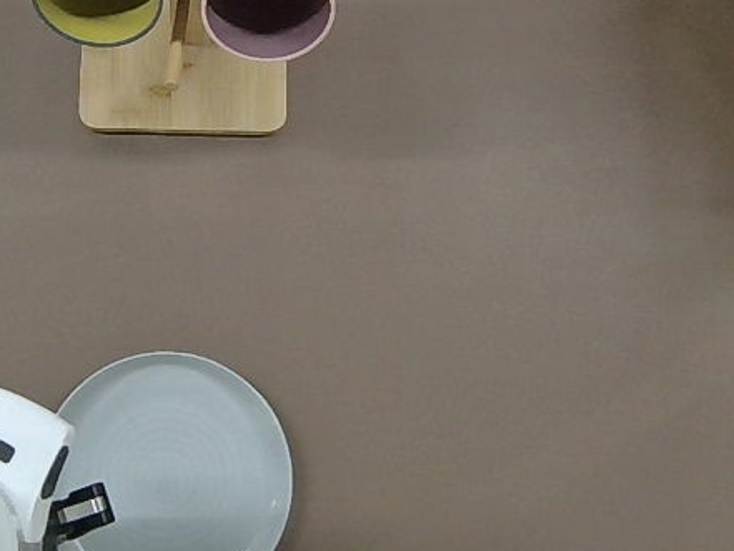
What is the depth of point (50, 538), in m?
0.681
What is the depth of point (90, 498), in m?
0.743
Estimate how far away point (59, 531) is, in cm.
69.8
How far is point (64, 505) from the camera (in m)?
0.720
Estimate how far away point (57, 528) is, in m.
0.700
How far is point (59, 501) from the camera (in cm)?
72.0
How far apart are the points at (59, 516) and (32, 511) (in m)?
0.090
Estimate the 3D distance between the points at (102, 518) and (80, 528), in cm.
3.4
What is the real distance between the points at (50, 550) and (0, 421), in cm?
9.5
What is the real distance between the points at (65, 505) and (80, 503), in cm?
1.2
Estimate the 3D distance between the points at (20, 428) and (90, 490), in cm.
12.3
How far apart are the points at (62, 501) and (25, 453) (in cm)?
10.3
